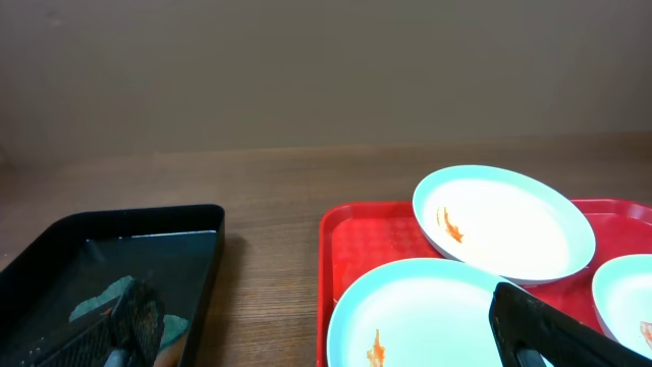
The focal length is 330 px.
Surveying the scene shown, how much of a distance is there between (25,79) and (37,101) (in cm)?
3.6

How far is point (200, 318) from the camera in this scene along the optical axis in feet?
0.88

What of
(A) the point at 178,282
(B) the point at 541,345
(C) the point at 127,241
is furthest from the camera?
(C) the point at 127,241

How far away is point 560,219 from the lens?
368mm

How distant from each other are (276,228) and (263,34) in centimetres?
31.4

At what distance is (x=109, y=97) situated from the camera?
21.56 inches

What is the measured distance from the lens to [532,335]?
78 millimetres

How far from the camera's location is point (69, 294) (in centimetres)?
31.3

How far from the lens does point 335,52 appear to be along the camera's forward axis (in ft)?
1.77

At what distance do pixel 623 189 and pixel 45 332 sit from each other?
0.70 m

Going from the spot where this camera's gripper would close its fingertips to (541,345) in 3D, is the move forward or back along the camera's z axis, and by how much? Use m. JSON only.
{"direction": "back", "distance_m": 0.020}

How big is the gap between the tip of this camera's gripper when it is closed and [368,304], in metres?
0.21

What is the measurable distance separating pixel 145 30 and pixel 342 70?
31.2 cm

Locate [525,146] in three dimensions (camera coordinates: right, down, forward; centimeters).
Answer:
(36.0, -7.0, 59.7)

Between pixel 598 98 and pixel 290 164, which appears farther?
pixel 598 98

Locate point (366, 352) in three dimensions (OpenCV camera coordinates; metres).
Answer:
(0.031, 0.130, 0.256)

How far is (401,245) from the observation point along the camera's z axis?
36.7cm

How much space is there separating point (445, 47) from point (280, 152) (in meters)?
0.33

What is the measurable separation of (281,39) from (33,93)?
1.367 feet

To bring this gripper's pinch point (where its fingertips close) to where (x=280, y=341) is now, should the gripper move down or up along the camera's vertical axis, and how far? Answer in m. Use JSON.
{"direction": "down", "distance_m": 0.095}

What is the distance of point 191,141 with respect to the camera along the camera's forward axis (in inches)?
23.53

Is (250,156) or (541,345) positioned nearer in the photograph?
(541,345)

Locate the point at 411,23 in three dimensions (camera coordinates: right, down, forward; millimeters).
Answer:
(134, -257, 526)

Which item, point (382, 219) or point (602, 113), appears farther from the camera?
point (602, 113)

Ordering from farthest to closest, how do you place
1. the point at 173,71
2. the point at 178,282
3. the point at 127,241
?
the point at 173,71 > the point at 127,241 > the point at 178,282

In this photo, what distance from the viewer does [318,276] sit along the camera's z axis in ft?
1.09

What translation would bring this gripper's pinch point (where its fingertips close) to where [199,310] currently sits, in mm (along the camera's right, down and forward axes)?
(-101, 67, 168)
